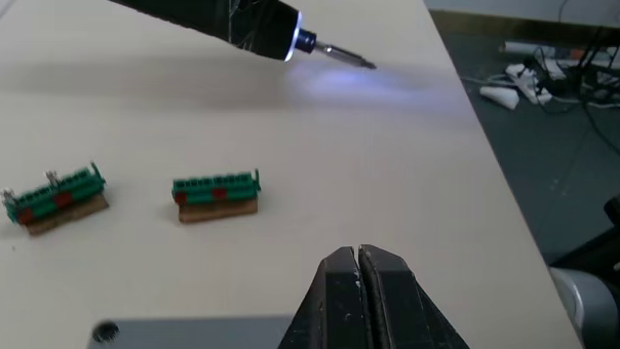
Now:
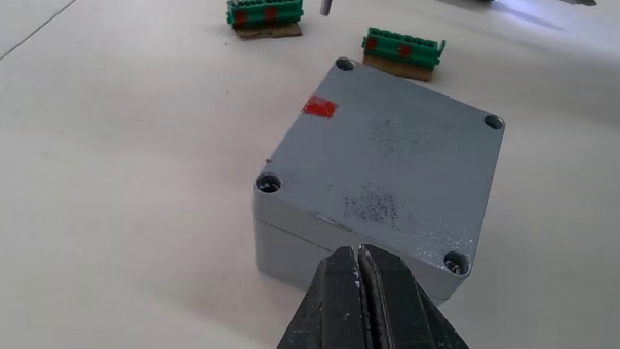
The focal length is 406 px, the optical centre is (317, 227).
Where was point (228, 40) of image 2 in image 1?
[17, 242]
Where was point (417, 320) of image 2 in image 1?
on the gripper
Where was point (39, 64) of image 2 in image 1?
out of view
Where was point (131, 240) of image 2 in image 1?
out of view
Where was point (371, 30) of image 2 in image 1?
[176, 183]
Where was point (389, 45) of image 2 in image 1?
[201, 192]
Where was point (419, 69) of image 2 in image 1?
[241, 203]
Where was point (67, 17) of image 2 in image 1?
out of view
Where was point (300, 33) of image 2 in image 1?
[106, 205]
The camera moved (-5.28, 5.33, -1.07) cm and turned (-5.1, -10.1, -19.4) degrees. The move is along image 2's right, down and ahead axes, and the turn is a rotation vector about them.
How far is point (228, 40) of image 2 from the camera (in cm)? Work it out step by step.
Same point in image 1: (17, 242)
Lens distortion: small
Corrected for the turn = (17, 242) rotated by (5.1, 10.1, 19.4) degrees = (129, 127)
Shift in x = 129 - 228 = -99 px
Pixels from centre = 129 - 317 = -188 px
Depth = (focal length * move right - pixels from centre * move ahead) / shift = (406 * (-5.28) - (-188) * (-1.07)) / (-99) = (-2143.68 - 201.16) / (-99) = -2344.84 / (-99) = 23.7 cm
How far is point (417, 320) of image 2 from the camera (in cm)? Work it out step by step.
Same point in image 1: it moves with the camera, so can't triangulate
Depth ≈ 6.6 cm
